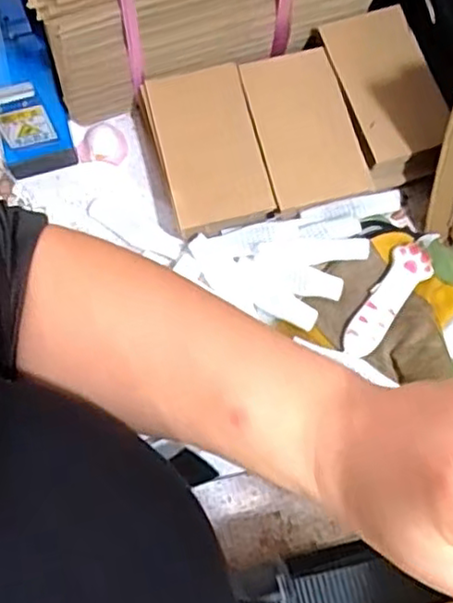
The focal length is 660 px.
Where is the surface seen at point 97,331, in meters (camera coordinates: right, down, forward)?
(-0.054, 0.012, 0.277)

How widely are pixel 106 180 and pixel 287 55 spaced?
205 millimetres

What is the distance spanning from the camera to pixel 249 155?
54.4 cm

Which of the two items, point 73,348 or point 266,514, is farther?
point 266,514

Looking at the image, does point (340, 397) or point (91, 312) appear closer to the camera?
point (340, 397)

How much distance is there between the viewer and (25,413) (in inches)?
8.75

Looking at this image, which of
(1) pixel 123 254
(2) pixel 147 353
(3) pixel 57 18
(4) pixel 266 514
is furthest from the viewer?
(4) pixel 266 514

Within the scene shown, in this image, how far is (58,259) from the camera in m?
0.301

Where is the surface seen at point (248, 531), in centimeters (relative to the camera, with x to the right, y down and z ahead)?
(1.6, 17.4, 52.9)

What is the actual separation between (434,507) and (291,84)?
44.1 cm

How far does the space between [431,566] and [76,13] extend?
0.419 metres

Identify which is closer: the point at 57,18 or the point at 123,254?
the point at 123,254

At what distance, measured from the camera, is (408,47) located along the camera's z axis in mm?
562

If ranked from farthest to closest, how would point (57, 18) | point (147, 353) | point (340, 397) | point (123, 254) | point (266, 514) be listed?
point (266, 514), point (57, 18), point (123, 254), point (147, 353), point (340, 397)

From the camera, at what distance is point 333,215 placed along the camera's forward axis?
0.581 m

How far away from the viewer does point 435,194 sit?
1.796 feet

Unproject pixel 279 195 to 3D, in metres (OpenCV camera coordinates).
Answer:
(0.043, -0.087, 0.532)

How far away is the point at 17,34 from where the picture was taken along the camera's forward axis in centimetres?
60.5

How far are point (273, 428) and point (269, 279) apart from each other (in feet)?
1.039

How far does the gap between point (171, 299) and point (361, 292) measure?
301 millimetres

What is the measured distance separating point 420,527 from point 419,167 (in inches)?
16.66

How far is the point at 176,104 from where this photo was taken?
56.4 cm

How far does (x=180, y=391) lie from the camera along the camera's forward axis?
25.9 cm
